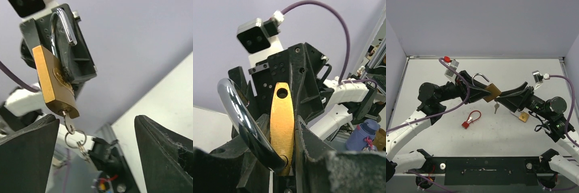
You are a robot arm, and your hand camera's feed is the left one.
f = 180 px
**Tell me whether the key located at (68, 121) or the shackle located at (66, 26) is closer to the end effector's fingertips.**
the key

